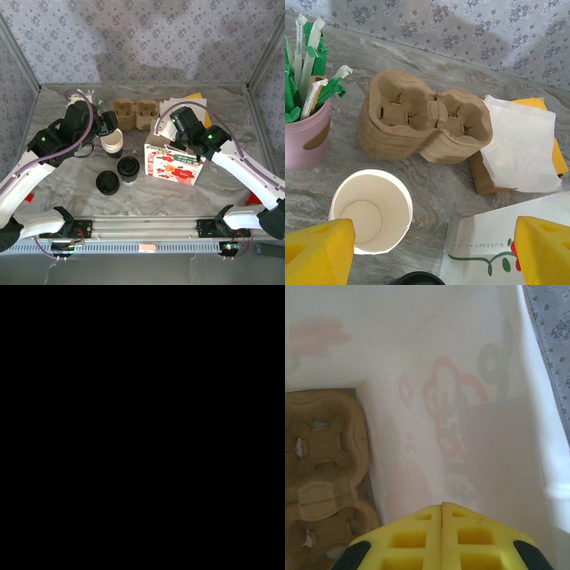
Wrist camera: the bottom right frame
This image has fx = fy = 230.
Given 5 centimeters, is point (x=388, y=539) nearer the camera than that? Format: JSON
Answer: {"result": false}
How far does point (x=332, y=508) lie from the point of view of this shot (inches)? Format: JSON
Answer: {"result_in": 9.1}
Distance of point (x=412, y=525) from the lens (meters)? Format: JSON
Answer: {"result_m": 0.073}
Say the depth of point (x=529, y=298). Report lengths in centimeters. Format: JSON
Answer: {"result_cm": 49.8}
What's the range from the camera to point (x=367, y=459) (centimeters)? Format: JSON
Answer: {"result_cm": 24.4}
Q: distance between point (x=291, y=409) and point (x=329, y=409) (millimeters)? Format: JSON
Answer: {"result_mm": 35}
